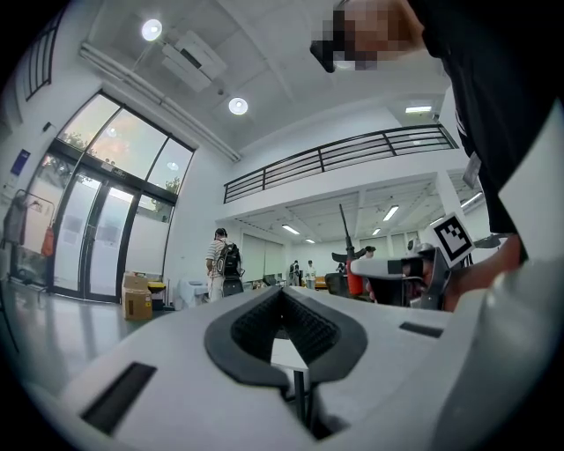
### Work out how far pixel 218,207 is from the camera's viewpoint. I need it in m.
It's 3.798 m away.

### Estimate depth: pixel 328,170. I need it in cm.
That's 258.9 cm.

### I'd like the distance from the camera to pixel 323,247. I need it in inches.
Around 253.4 in.

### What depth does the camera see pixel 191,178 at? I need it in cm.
About 320.3 cm.

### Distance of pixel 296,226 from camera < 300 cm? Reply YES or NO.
NO

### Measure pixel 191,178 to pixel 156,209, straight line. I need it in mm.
Estimated: 1261 mm.

